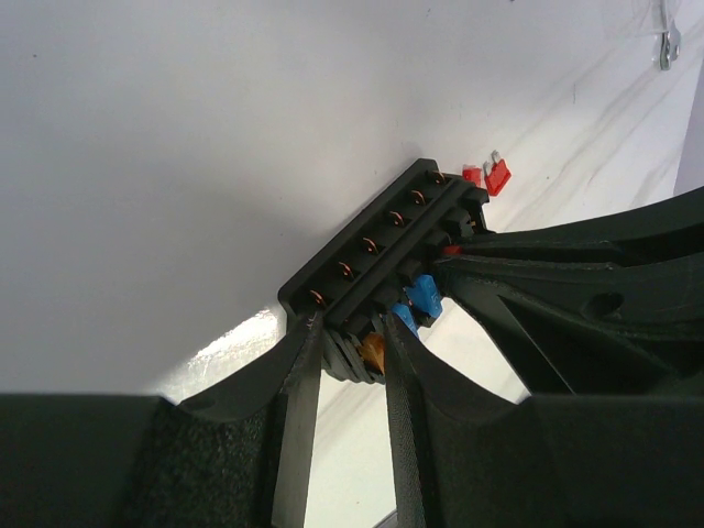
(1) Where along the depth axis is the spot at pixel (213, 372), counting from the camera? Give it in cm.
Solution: Estimated at 15 centimeters.
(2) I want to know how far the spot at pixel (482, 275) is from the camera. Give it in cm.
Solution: Looks like 14 centimeters.
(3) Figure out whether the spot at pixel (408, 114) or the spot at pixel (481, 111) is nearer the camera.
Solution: The spot at pixel (408, 114) is nearer the lens.
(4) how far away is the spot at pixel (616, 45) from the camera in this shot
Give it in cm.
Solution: About 32 centimeters from the camera.
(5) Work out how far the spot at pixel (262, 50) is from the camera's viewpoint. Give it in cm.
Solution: The depth is 13 centimeters.
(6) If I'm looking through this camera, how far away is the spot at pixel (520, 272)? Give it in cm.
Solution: Somewhere near 13 centimeters.
